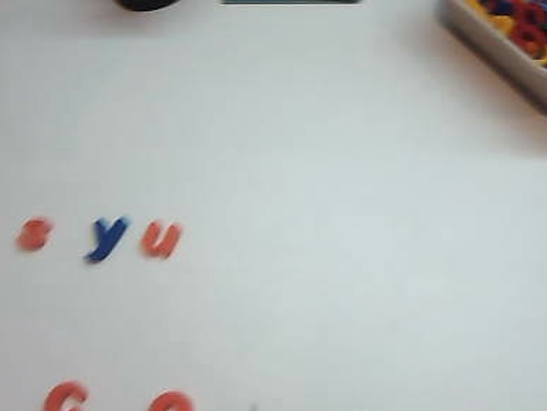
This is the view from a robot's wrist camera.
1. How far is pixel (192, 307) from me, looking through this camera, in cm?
From the viewpoint of this photo, pixel (192, 307) is 40.2 centimeters away.
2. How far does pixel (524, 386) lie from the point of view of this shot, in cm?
The range from the camera to pixel (524, 386) is 32.3 centimeters.
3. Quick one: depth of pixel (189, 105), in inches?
The range from the camera to pixel (189, 105) is 20.2 inches.
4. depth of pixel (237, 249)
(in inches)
From the viewpoint of this photo, pixel (237, 249) is 16.5 inches away.
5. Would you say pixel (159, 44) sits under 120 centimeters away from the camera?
yes
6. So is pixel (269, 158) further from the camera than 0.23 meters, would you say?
yes
